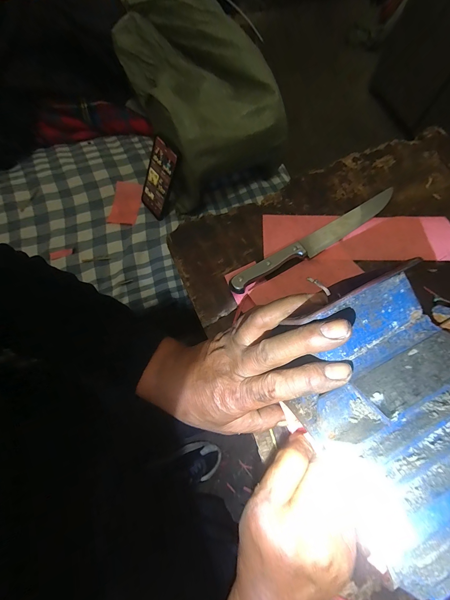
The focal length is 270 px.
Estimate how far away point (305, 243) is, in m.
0.365
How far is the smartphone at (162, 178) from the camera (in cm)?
58.9
